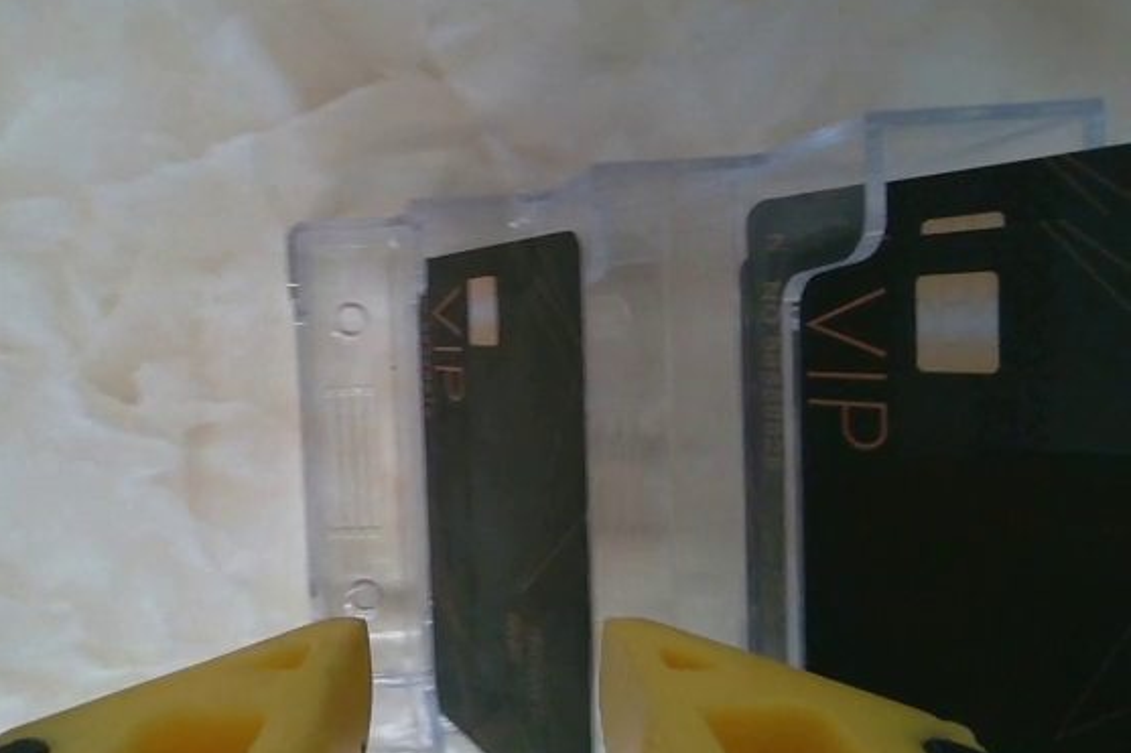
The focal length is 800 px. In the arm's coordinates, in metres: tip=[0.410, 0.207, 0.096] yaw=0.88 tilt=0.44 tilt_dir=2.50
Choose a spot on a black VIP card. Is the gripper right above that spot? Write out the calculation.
Black VIP card: pixel (965, 356)
Spot straight below the gripper: (492, 509)
Error right in the image ~ 0.050 m
Error up in the image ~ 0.035 m
Image right, in the arm's axes = (cos(yaw), sin(yaw)) = (cos(0.88), sin(0.88)) = (0.637, 0.771)
Image up, in the arm's axes = (-sin(yaw), cos(yaw)) = (-0.771, 0.637)
Move = error right * image right + error up * image up = 0.050 * (0.637, 0.771) + 0.035 * (-0.771, 0.637) = (0.005, 0.061) m
Target = tip + move = (0.410, 0.207) + (0.005, 0.061) = (0.415, 0.268) m
Length of the move = sqrt(0.005**2 + 0.061**2) = 0.061 m
Lined up (within 0.02 m)? 0.061 >= 0.02, so no
